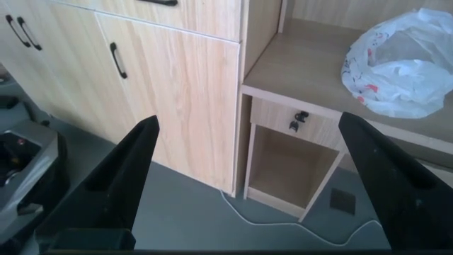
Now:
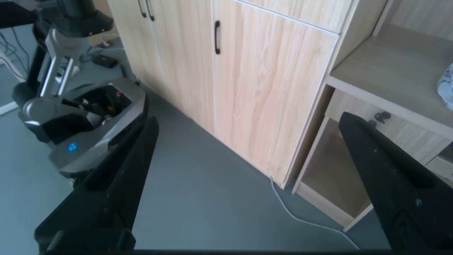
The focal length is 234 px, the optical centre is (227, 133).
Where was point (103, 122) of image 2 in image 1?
[7, 181]
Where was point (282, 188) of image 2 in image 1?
[233, 196]
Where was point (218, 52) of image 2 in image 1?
[125, 76]
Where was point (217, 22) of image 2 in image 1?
[113, 44]
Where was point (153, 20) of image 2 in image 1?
[39, 49]
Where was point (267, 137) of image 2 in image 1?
[203, 153]
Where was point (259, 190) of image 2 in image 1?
[210, 205]
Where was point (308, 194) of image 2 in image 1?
[259, 196]
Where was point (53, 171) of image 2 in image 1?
out of view
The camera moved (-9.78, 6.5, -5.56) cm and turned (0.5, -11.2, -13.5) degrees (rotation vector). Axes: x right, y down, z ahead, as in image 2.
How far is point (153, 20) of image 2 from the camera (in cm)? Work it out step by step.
Same point in image 1: (39, 49)
Lens distortion: small
With the camera's turn undone = (39, 49) rotated by (-0.5, 11.2, 13.5) degrees = (125, 29)
Disparity in x = 125 − 153 = -28 px
Pixels from centre = 125 − 227 = -102 px
Depth = (focal length × move right − pixels from centre × move ahead) ÷ disparity = (234 × (-9.78) − (-102) × (-5.56)) ÷ (-28) = (-2288.52 − 567.12) ÷ (-28) = -2855.64 ÷ (-28) = 102.0 cm
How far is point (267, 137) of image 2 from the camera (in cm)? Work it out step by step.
Same point in image 1: (203, 153)
Lens distortion: small
With the camera's turn undone = (203, 153) rotated by (-0.5, 11.2, 13.5) degrees = (244, 154)
Disparity in x = 244 − 267 = -23 px
Pixels from centre = 244 − 227 = 17 px
Depth = (focal length × move right − pixels from centre × move ahead) ÷ disparity = (234 × (-9.78) − 17 × (-5.56)) ÷ (-23) = (-2288.52 − (-94.52)) ÷ (-23) = -2194 ÷ (-23) = 95.4 cm
